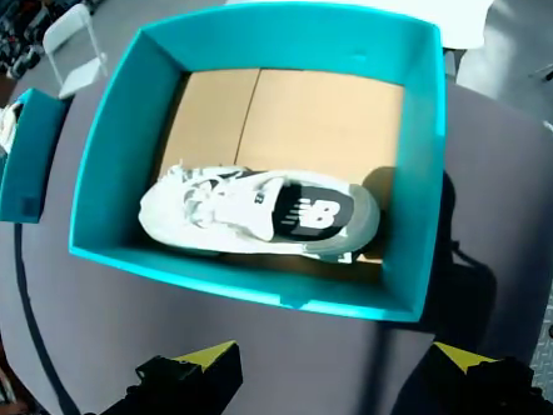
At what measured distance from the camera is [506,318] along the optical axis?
0.251m

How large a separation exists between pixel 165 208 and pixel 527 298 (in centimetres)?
51.7

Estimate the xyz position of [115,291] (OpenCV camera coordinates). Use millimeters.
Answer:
(-285, 125, 377)

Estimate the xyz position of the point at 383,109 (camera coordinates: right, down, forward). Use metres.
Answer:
(0.137, -0.140, 0.323)

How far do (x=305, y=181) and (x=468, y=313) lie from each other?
0.284m

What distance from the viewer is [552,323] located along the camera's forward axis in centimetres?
73.0

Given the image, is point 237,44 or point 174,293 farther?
point 174,293

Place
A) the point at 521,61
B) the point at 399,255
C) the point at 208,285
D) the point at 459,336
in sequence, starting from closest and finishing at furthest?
the point at 208,285 → the point at 399,255 → the point at 459,336 → the point at 521,61

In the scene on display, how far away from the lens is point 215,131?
14.41 inches

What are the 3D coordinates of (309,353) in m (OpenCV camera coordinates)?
(0.037, 0.188, 0.304)

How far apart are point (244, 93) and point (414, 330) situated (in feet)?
1.345

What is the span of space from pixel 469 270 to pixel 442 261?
0.047 m

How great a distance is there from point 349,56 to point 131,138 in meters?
0.308

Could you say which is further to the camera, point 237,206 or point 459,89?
point 459,89

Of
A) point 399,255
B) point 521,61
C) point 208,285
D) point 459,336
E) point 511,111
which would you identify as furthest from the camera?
point 521,61

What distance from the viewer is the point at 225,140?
36.1 centimetres

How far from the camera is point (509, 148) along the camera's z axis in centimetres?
28.4

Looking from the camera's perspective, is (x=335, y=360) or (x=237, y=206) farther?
(x=335, y=360)

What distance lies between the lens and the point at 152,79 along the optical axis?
1.088 feet

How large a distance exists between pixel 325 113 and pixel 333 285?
224mm

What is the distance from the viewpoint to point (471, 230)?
284 mm

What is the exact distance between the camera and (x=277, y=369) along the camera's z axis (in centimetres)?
30.9

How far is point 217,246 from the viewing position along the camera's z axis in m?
0.248
